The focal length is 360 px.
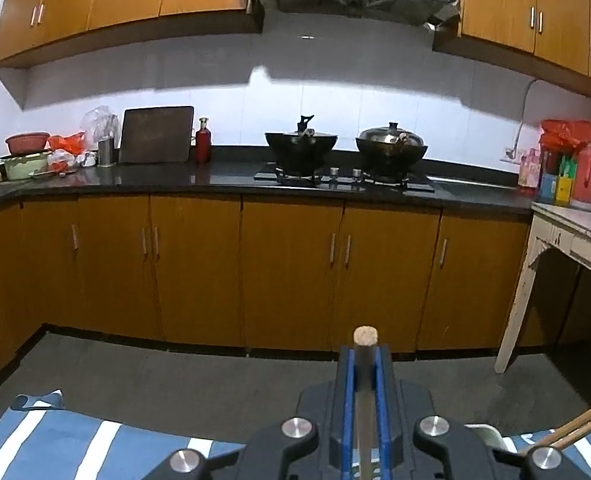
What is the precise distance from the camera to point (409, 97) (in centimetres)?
170.9

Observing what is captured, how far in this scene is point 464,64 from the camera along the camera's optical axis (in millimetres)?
1630

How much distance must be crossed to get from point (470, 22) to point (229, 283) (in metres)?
1.519

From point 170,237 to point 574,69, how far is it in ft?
6.585

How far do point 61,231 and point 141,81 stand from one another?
902 mm

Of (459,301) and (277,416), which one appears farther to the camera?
(459,301)

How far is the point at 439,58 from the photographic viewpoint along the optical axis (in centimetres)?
163.4

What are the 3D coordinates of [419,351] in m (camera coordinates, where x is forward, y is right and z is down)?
(1.598, 0.578, 0.529)

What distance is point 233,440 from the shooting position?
110.1 centimetres

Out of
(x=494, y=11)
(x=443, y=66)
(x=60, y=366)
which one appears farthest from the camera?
(x=443, y=66)

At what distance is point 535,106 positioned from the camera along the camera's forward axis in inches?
64.90

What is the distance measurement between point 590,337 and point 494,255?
91.6 cm

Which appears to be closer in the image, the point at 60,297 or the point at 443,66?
the point at 60,297

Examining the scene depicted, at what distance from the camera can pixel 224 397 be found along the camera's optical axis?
1314 mm

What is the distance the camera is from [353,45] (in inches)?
65.03

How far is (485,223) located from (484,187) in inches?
17.33

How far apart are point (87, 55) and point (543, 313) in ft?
9.454

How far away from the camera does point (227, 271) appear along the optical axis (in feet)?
4.699

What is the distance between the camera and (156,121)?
1.774 metres

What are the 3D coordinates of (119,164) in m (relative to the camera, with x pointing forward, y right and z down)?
(1.817, -0.984, -0.423)

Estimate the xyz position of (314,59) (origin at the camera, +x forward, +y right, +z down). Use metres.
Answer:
(1.687, 0.061, -0.915)

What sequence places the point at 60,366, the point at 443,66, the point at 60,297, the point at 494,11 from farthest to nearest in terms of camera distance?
the point at 443,66
the point at 60,297
the point at 60,366
the point at 494,11
